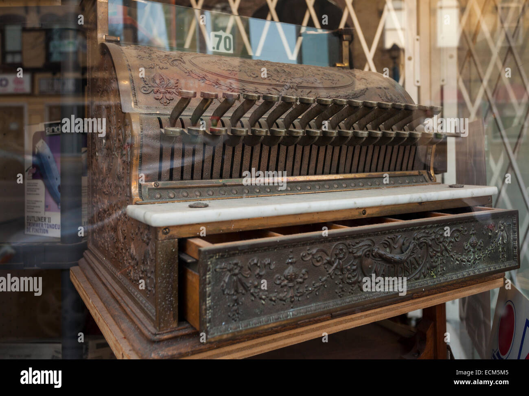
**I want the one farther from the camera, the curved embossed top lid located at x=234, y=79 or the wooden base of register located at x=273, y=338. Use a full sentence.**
Of the curved embossed top lid located at x=234, y=79 and the wooden base of register located at x=273, y=338, the one with the larger depth is the curved embossed top lid.

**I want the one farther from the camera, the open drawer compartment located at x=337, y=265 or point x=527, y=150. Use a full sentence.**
Of the open drawer compartment located at x=337, y=265 and point x=527, y=150, the one with the larger depth is point x=527, y=150.

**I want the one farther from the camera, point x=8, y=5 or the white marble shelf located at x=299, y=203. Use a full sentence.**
Of point x=8, y=5 and the white marble shelf located at x=299, y=203, the one with the larger depth is point x=8, y=5.

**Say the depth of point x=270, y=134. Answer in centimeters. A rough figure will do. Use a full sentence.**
From the lens, point x=270, y=134 is about 62 cm away.

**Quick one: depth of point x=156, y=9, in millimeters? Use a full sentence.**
The z-distance from the camera to point x=156, y=9 is 803 mm.

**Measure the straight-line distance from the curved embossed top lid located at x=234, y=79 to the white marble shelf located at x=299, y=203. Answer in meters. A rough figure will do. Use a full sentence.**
The Euclidean distance from the curved embossed top lid located at x=234, y=79 to the white marble shelf located at x=299, y=203 measures 0.22 m.

